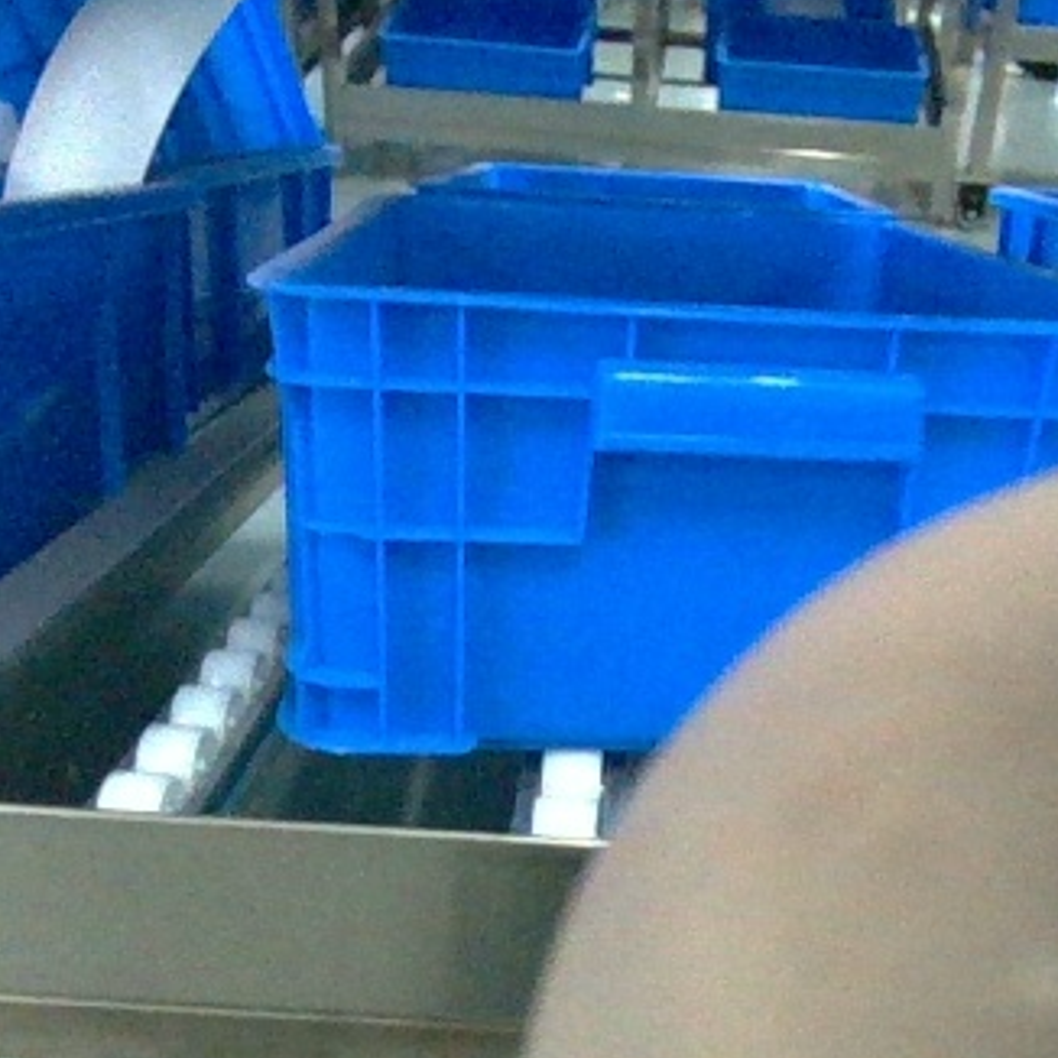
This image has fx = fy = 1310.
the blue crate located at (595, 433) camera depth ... 403 mm
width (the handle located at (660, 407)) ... 26 mm
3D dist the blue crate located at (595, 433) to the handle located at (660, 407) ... 22 mm
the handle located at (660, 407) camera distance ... 398 mm
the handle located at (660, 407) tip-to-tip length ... 104 mm
